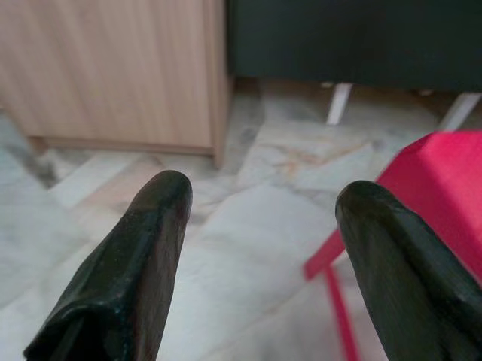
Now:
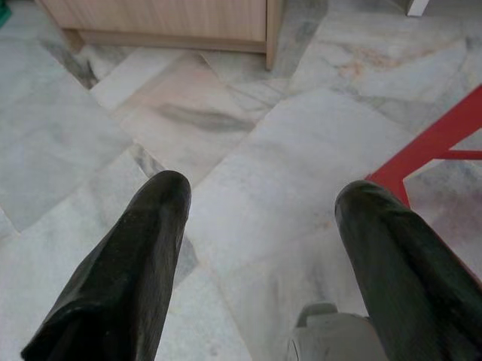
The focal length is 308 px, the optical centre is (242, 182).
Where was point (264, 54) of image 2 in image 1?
[213, 155]
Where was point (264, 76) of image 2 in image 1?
[214, 174]
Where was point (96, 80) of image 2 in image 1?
[56, 181]
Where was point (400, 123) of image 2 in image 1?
[331, 211]
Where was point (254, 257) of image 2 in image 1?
[208, 348]
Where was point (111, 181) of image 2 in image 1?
[64, 280]
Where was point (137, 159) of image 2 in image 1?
hidden
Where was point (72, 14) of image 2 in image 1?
[40, 125]
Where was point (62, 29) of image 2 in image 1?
[27, 137]
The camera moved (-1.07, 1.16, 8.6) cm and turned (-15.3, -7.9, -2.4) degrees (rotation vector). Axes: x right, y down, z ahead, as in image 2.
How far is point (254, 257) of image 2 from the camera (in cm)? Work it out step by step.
Same point in image 1: (208, 348)
Lens distortion: small
Corrected for the turn = (208, 348) rotated by (15.3, 7.9, 2.4) degrees = (247, 252)
Disparity in x = 247 − 254 = -7 px, too small to triangulate
Depth by eye ≈ 60.8 cm
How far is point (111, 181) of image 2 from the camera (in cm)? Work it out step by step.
Same point in image 1: (64, 280)
Lens distortion: small
Corrected for the turn = (64, 280) rotated by (15.3, 7.9, 2.4) degrees = (121, 185)
Disparity in x = 121 − 111 = 10 px
Pixels from centre = 121 − 242 = -121 px
Depth = (focal length × move right − pixels from centre × move ahead) ÷ disparity = (308 × (-1.07) − (-121) × 8.6) ÷ 10 = (-329.56 − (-1040.6)) ÷ 10 = 711.04 ÷ 10 = 71.1 cm
